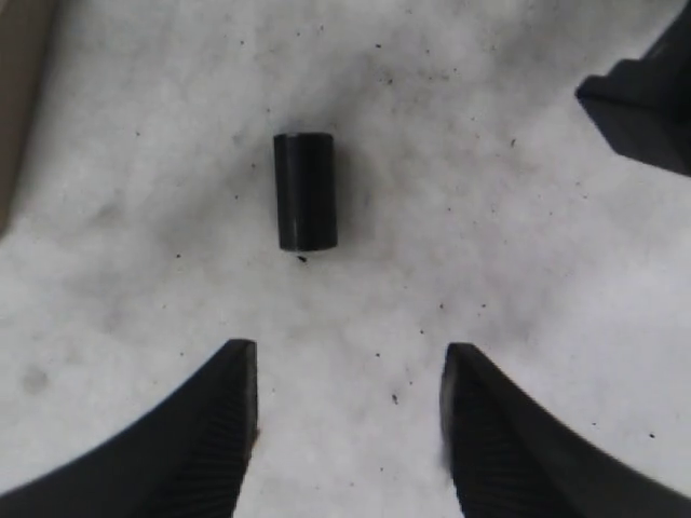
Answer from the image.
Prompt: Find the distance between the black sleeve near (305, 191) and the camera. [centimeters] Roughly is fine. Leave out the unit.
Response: 15

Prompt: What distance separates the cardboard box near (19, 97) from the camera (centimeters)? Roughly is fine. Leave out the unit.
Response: 15

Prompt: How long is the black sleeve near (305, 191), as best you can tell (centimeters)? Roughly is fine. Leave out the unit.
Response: 3

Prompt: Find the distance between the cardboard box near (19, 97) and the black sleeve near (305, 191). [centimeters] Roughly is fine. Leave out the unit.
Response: 8

